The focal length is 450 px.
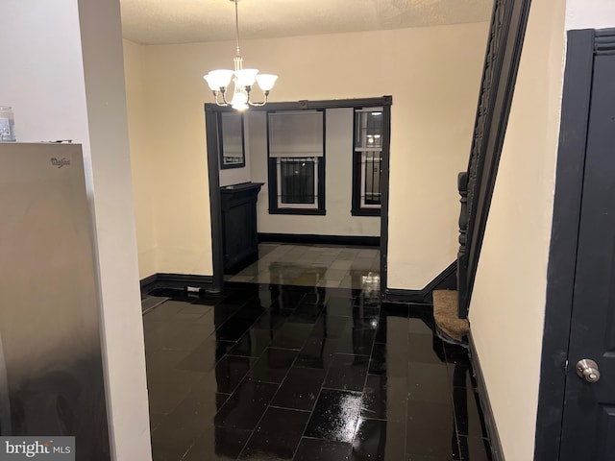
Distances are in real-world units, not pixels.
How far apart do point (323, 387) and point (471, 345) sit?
1191 mm

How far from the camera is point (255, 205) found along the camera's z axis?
666 cm

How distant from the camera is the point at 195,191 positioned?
4.98m

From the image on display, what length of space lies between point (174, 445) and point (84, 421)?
3.05ft

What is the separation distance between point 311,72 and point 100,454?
3.76 m

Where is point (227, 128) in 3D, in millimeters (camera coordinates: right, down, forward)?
(-1087, -1387, 6086)

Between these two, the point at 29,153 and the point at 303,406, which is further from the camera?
the point at 303,406

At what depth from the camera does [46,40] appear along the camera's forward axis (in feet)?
5.10

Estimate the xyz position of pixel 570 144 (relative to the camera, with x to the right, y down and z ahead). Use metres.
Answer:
(0.79, -0.26, 1.35)

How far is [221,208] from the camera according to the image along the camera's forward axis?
539 centimetres

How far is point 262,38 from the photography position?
449 cm

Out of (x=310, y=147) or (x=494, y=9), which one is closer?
(x=494, y=9)

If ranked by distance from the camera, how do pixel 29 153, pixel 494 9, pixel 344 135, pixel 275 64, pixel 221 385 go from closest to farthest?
1. pixel 29 153
2. pixel 494 9
3. pixel 221 385
4. pixel 275 64
5. pixel 344 135

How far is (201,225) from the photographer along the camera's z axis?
5.06 meters

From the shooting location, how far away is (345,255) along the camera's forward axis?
6.63 m

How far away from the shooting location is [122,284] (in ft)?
5.87

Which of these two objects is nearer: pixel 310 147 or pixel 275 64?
pixel 275 64

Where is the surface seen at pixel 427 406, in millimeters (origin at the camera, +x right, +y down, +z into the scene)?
(730, 1076, 2740)

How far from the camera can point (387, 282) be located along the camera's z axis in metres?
4.66

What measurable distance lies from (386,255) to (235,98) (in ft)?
7.25

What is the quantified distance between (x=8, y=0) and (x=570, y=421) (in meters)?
2.39

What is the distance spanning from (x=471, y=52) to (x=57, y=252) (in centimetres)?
387

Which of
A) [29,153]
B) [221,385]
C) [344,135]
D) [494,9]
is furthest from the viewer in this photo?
[344,135]
